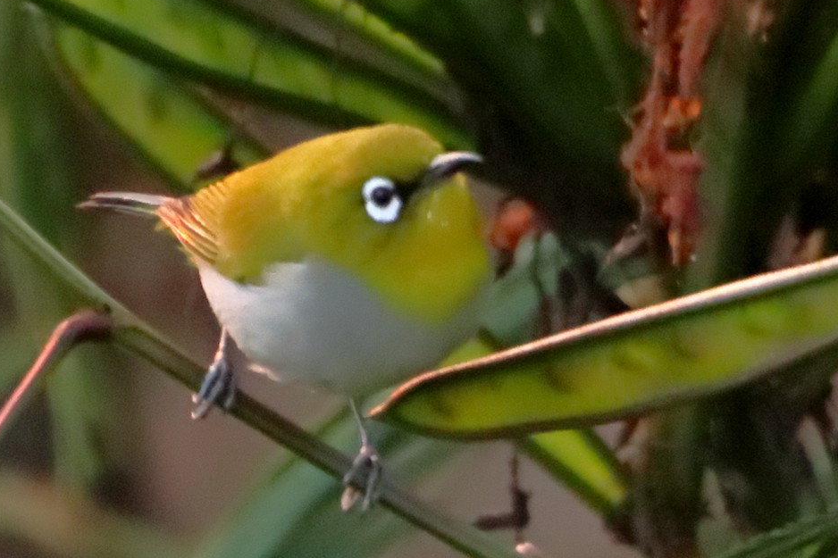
Where along the depth axis is the small bird near [335, 265], counting from the camera in inches? Answer in a sentence.
=> The distance from the camera to the small bird near [335, 265] is 12.8 inches.
